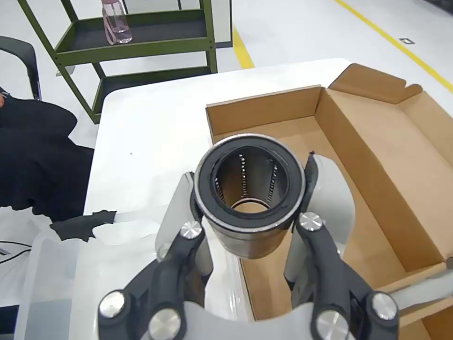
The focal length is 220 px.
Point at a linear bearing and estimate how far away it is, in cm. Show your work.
Pixel: (246, 220)
Edges: (208, 219), (299, 163)
Span in the image = √((299 − 208)² + (219 − 163)²) = 107 px
True span ≈ 5.2 cm
Depth = focal length × true span ÷ span in the image = 220 × 5.2 ÷ 107 = 10.7 cm
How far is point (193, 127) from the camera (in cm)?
42.9
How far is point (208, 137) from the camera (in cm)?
41.4
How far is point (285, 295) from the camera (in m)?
0.266
